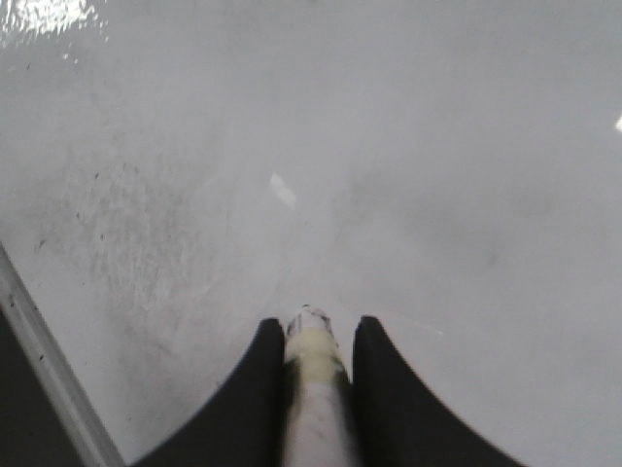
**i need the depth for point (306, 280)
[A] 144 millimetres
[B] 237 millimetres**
[B] 237 millimetres

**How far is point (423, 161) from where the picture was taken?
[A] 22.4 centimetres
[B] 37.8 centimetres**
[A] 22.4 centimetres

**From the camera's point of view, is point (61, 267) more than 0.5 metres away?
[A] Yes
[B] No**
[B] No

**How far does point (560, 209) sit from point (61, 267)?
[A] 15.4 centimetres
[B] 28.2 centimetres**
[B] 28.2 centimetres

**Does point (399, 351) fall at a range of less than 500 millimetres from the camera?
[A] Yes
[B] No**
[A] Yes

